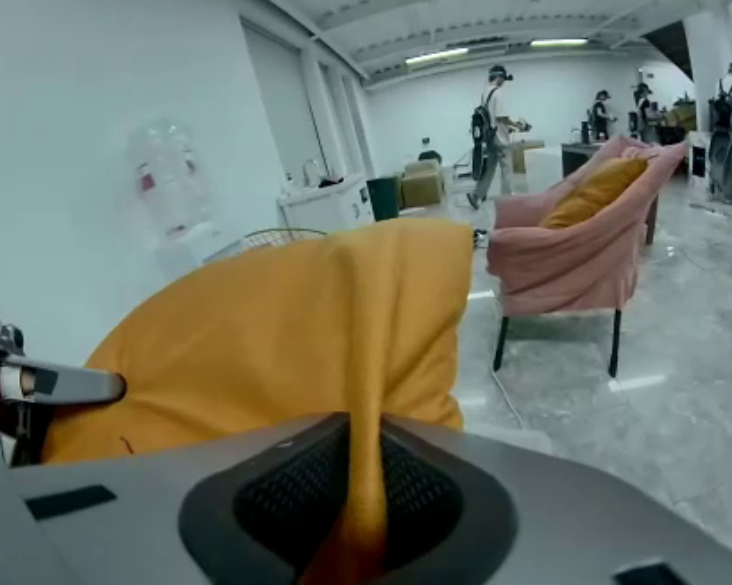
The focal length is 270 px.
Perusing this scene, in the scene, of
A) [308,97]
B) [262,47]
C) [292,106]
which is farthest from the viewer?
[308,97]

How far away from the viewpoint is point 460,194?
4399 millimetres

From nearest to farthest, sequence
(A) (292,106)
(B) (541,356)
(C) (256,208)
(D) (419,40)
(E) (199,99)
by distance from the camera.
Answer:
(B) (541,356), (E) (199,99), (C) (256,208), (A) (292,106), (D) (419,40)

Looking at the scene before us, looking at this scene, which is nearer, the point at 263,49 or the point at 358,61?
the point at 263,49

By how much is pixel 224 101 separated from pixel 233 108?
9.1 centimetres

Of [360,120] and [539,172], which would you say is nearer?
[539,172]

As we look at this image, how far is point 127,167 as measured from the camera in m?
0.873

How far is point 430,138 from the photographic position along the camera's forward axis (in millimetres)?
5201

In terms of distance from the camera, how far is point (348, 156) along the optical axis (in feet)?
13.135

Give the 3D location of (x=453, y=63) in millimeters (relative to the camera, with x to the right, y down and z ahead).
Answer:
(1794, -4533, 4289)

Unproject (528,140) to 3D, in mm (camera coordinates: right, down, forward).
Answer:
(3299, -3017, 4566)

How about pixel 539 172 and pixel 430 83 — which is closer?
pixel 539 172

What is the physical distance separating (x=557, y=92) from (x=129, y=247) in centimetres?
668.6

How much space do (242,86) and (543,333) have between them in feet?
8.179

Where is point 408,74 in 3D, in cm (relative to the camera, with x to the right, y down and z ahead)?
(91.5, -443.3, 458.1)

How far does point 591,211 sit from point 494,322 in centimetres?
75.8

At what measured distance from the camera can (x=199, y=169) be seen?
0.987 m

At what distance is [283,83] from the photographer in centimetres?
251.5

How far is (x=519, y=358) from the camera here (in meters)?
1.100

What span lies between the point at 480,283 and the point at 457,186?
159.69 inches

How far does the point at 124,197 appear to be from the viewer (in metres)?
0.870

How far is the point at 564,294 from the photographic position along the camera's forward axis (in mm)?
858

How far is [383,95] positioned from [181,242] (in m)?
5.801
